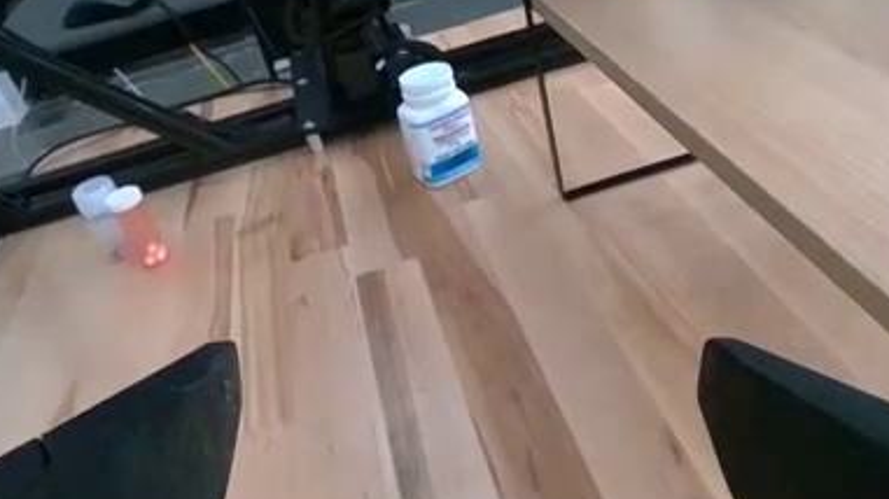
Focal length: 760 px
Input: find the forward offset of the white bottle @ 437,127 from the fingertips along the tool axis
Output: roughly 44.5 cm
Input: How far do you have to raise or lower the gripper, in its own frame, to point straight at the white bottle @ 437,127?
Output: down 5.8 cm
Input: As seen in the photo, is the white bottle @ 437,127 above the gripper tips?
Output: yes
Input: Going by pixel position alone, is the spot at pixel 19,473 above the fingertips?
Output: no
